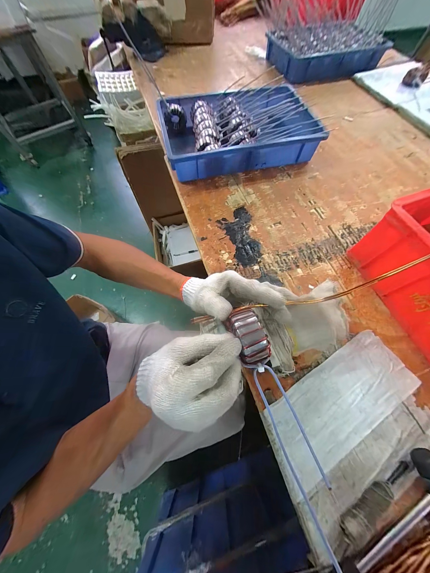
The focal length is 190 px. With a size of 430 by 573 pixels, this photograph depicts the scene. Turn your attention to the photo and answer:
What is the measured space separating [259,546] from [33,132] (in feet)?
9.96

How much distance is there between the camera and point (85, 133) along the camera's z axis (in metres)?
1.72

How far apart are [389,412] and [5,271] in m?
0.61

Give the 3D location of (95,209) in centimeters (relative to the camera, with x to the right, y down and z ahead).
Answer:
(-96.8, -62.3, 153.4)

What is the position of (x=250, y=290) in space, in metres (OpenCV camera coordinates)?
(0.047, 0.005, 0.251)

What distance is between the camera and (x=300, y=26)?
0.80 meters

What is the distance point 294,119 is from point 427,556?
91.0cm

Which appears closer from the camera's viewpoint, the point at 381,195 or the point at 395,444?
the point at 395,444

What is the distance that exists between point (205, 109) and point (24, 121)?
231.2 centimetres

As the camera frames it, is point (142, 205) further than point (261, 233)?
Yes

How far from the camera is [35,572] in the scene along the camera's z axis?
793mm

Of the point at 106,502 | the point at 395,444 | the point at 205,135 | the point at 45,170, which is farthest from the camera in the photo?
the point at 45,170

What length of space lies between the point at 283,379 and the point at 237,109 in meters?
0.73

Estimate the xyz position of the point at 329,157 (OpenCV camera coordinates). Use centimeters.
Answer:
(36.9, -41.8, 61.9)

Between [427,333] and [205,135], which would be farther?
[205,135]

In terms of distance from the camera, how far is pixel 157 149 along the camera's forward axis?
0.71m

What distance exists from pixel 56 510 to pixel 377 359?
0.54 metres

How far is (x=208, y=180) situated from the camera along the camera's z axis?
54.5 centimetres

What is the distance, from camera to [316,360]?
35.8cm

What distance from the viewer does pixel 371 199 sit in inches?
21.07

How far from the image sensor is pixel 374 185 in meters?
0.56

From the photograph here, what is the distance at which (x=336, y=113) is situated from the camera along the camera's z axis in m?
0.70

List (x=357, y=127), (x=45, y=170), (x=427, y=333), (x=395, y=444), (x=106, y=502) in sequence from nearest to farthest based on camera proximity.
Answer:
(x=395, y=444) < (x=427, y=333) < (x=357, y=127) < (x=106, y=502) < (x=45, y=170)
